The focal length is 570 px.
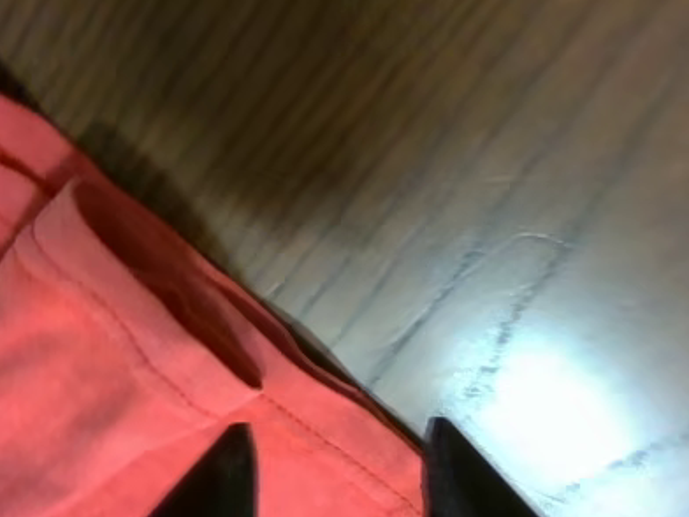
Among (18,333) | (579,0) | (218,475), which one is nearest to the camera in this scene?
(218,475)

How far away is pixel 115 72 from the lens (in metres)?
0.118

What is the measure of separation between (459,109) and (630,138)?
0.036 metres

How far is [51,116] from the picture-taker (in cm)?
12.2

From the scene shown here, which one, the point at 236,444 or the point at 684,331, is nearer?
the point at 236,444

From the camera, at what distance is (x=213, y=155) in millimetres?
123

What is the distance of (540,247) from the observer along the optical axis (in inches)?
4.97

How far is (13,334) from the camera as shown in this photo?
13.0cm

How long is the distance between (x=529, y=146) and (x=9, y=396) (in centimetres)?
13.3

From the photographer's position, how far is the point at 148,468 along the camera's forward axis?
0.480 feet

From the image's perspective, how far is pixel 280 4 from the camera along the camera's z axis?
0.112 meters

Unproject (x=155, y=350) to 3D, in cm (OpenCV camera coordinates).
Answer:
(-4.2, 2.0, 12.5)

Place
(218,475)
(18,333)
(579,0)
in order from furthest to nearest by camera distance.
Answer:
(18,333)
(579,0)
(218,475)

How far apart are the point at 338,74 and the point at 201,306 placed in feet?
0.195

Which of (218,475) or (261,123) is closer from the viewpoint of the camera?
(218,475)

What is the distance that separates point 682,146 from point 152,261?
0.115m

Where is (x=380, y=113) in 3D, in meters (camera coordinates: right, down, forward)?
(0.007, -0.030, 0.118)

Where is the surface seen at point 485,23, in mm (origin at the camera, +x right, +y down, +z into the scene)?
(28, -46, 111)

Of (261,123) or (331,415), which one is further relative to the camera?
(331,415)

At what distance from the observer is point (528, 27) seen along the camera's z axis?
4.38 inches

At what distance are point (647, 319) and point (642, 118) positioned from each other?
1.79 inches

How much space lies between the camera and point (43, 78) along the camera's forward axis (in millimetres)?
119

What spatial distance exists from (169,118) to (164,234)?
0.085ft
